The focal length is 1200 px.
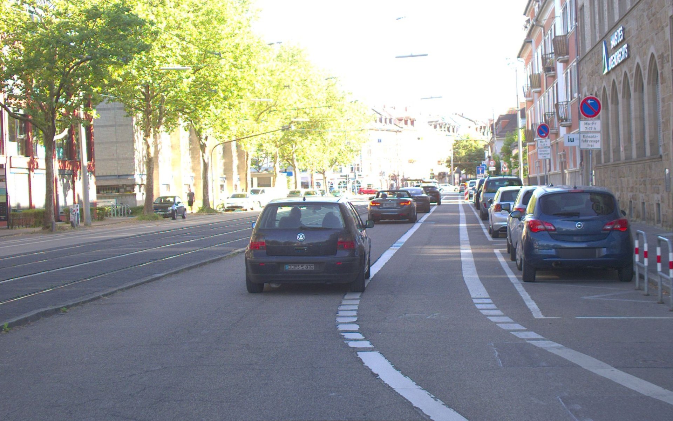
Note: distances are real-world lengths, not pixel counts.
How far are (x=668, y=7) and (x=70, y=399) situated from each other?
2634 centimetres

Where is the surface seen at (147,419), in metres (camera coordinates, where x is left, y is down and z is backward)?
(1.22, 1.39, -7.87)

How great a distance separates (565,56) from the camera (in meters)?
66.1

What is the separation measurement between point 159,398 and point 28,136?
2283 inches

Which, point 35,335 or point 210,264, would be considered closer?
point 35,335

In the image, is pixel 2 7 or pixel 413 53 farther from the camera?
pixel 413 53

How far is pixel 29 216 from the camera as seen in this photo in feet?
193

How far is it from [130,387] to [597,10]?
4236 cm

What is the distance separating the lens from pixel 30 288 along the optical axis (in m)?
17.3

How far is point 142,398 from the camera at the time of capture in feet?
28.9

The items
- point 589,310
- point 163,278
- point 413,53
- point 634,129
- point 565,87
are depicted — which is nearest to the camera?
point 589,310

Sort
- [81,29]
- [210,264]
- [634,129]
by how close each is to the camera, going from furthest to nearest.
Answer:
[81,29]
[634,129]
[210,264]

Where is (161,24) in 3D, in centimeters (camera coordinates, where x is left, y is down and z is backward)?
(787, -819, -5462)

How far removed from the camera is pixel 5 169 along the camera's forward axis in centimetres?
5843

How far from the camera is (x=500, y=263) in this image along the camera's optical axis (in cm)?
2274

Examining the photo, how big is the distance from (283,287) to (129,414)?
334 inches

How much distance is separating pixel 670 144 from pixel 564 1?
30.9 meters

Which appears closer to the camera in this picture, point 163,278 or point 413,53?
point 163,278

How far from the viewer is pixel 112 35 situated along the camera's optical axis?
5078 centimetres

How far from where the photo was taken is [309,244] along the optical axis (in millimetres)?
16179

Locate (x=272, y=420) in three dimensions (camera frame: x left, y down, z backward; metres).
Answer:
(0.40, 1.38, -7.79)

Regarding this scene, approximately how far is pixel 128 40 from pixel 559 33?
2682 centimetres

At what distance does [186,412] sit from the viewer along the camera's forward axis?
8.08 m
